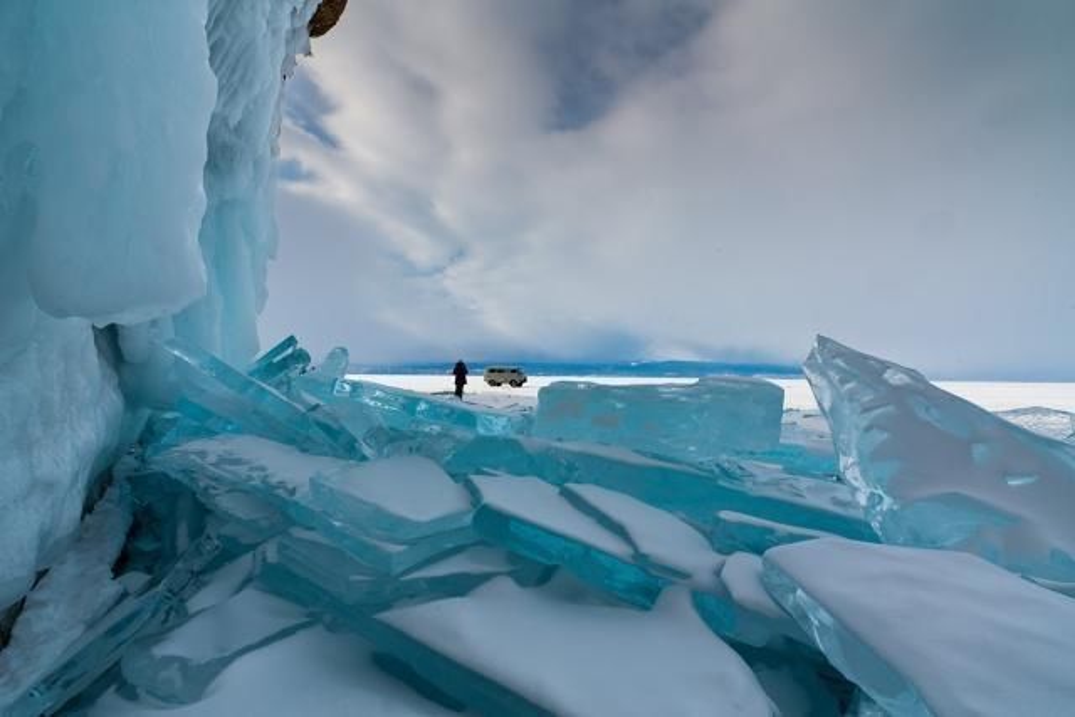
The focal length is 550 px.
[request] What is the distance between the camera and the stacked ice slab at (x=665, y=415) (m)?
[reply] Approximately 3.265 m.
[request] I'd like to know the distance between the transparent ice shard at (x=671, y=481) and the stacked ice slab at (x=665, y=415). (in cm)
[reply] roughly 78.0 cm
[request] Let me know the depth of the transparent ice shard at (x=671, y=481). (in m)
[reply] 2.534 m.
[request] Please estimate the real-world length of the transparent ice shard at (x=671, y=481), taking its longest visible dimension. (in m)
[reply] 1.914 m end to end.
